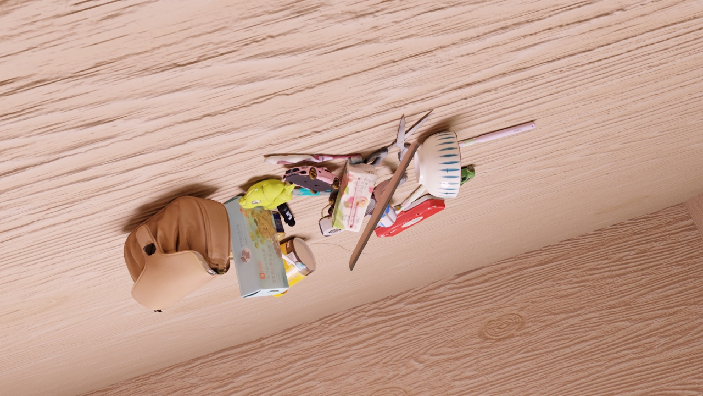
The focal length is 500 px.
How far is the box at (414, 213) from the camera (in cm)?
129.3
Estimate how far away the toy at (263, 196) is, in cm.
86.4
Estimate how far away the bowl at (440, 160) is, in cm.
87.6
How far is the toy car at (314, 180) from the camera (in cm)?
84.9
